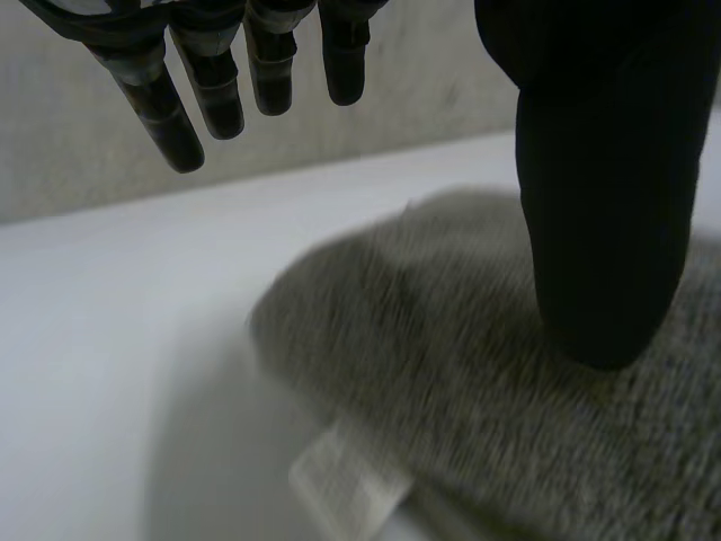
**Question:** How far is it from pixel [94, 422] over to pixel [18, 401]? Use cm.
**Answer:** ~6 cm

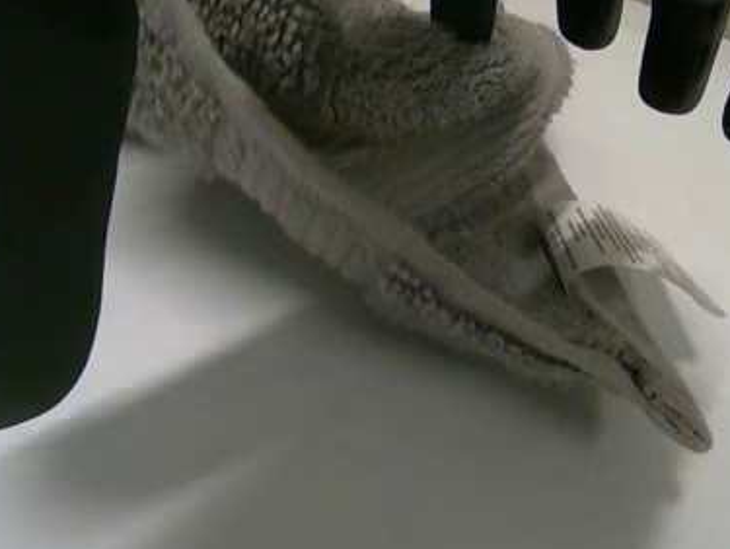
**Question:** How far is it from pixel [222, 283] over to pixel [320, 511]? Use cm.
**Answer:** ~10 cm

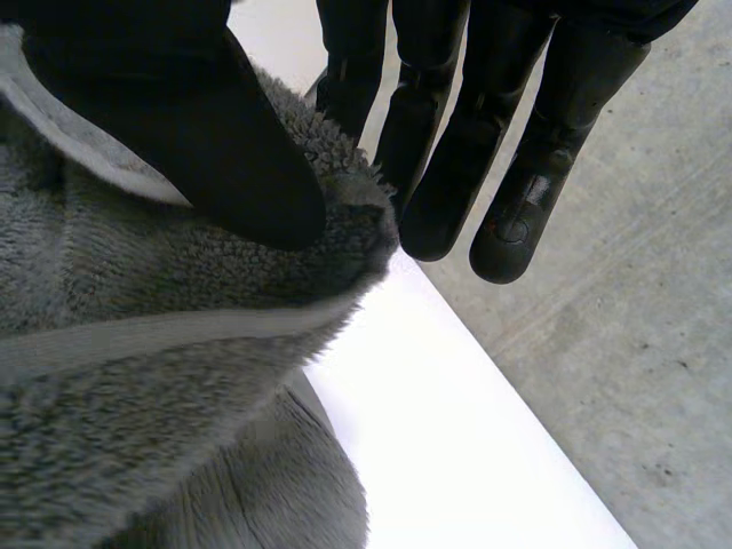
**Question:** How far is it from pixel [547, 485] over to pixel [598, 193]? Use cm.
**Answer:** ~34 cm

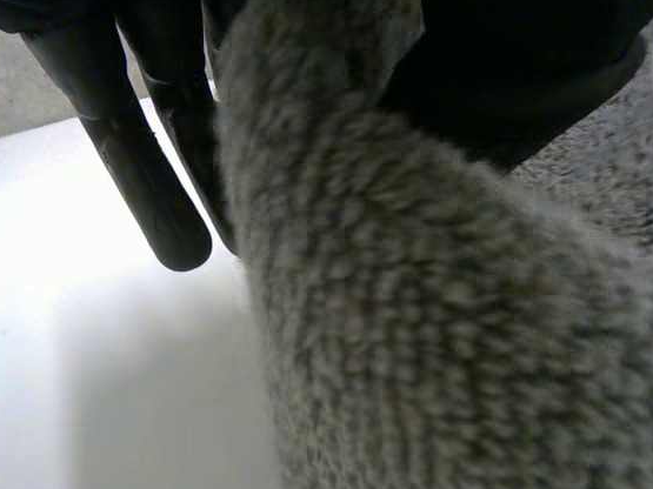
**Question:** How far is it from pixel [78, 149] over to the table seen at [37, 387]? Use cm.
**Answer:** ~29 cm

